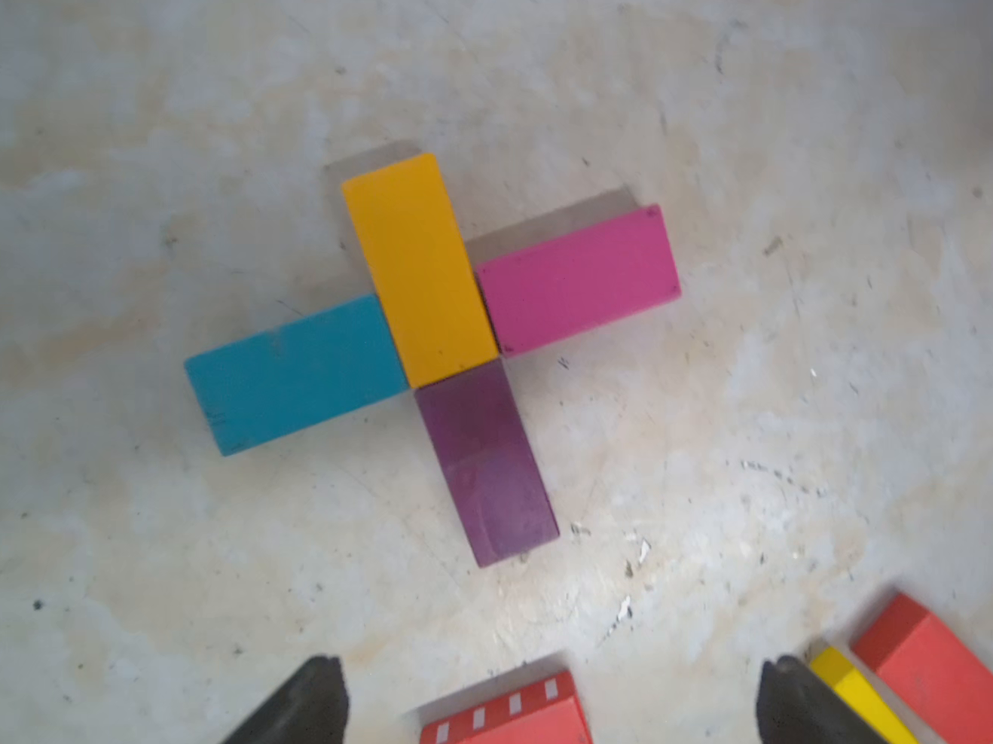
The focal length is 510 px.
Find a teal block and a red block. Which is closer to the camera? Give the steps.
Teal block: pixel (312, 369), depth ~ 15.0 cm
Red block: pixel (909, 648), depth ~ 18.1 cm
Compare the depths: 15.0 < 18.1
Closer: teal block
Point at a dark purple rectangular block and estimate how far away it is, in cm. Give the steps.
Position in the image: (468, 407)
Endpoints: (456, 375), (520, 553)
Span in the image = sqrt((520 - 456)**2 + (553 - 375)**2) = 189 px
Real span ~ 5.7 cm
Distance from the camera = focal length * real span / span in the image = 510 * 5.7 / 189 = 15.4 cm
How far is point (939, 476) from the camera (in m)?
0.189
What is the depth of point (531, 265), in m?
0.152
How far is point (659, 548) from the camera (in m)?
0.181
